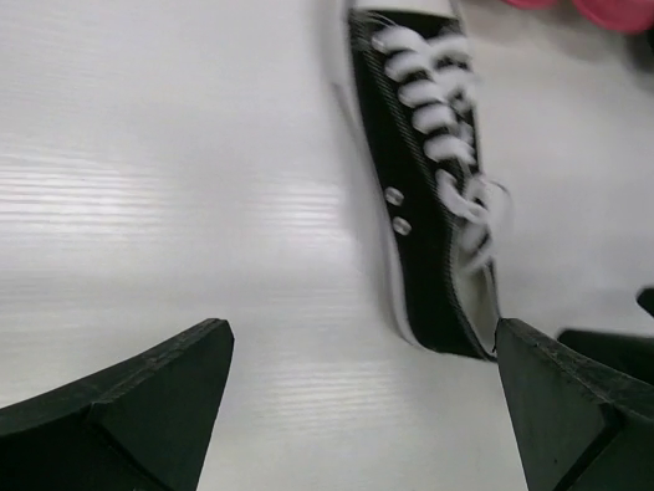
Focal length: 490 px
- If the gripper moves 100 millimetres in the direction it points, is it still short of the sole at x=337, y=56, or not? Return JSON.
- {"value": true}
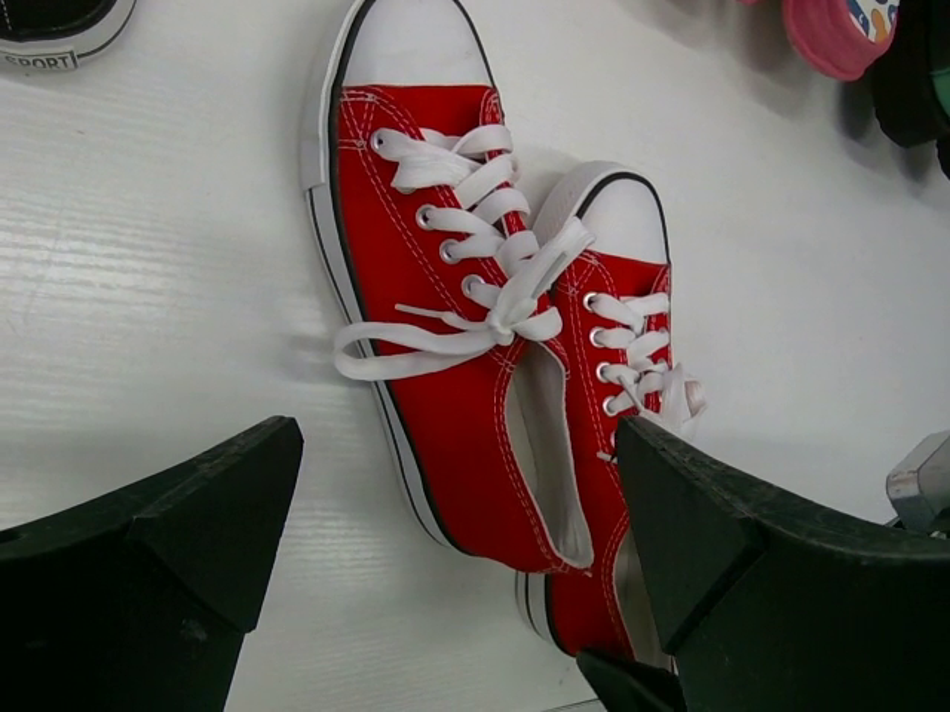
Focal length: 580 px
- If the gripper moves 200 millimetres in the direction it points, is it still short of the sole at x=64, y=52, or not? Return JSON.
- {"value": false}
